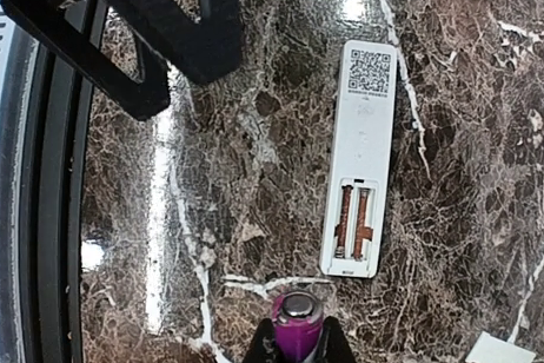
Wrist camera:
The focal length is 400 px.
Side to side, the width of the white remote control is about 36 millimetres.
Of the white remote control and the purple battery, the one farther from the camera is the white remote control.
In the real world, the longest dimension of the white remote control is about 149 millimetres.
